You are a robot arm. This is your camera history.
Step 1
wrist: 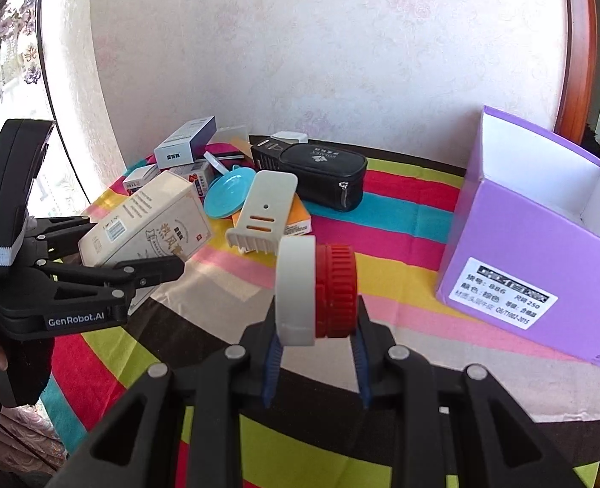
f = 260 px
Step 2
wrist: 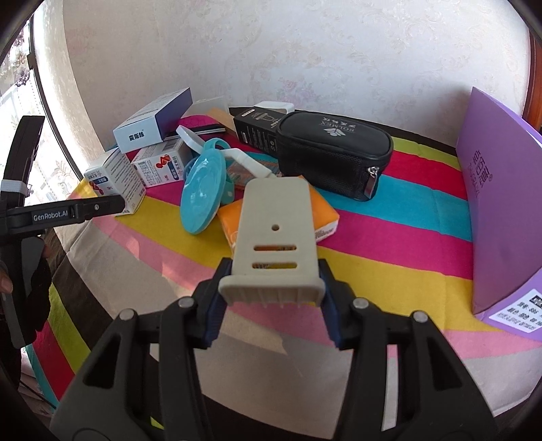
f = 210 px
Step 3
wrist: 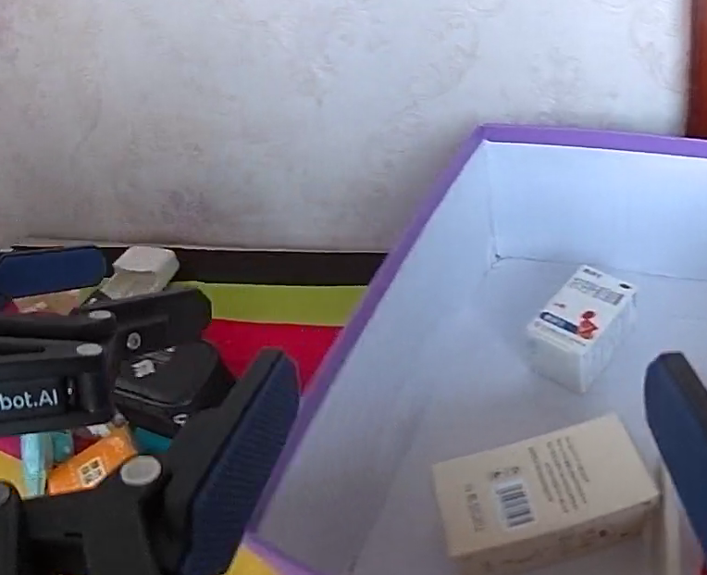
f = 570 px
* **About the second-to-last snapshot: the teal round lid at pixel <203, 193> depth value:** 15.0 cm
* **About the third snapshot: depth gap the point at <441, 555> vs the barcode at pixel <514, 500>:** 3.9 cm
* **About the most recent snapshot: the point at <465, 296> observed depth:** 38.0 cm
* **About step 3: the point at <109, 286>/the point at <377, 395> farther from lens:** The point at <109, 286>
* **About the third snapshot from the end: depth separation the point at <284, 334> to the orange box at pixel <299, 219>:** 15.9 cm
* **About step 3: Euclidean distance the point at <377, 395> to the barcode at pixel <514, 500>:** 8.4 cm
